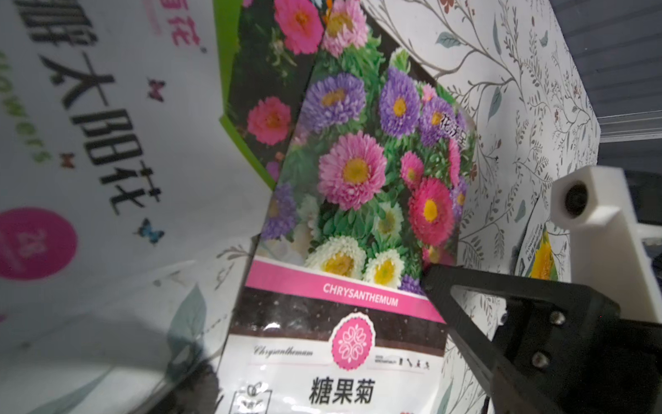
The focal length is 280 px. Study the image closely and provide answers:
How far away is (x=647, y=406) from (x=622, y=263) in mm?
62

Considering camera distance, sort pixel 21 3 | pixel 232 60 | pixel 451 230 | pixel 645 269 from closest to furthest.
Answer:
1. pixel 21 3
2. pixel 232 60
3. pixel 645 269
4. pixel 451 230

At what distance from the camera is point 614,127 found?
546 mm

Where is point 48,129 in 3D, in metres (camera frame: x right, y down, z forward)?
(-0.067, -0.017, 0.072)

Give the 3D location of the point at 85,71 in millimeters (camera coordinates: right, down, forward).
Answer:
(-60, -31, 75)

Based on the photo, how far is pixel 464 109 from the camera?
19.2 centimetres

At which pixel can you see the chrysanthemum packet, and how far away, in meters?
(351, 229), 0.132 meters

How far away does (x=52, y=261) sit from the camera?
0.073 m

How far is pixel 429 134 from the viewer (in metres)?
0.166

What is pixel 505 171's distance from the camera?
243mm

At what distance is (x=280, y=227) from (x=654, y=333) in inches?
6.21

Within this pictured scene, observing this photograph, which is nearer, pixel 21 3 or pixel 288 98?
pixel 21 3

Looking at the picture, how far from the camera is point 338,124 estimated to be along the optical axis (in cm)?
12.3

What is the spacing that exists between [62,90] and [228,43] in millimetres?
44

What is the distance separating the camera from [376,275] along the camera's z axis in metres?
0.144

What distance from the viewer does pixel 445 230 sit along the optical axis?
18.1 centimetres

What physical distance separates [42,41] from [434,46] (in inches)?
6.57

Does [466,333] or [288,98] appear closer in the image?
[288,98]
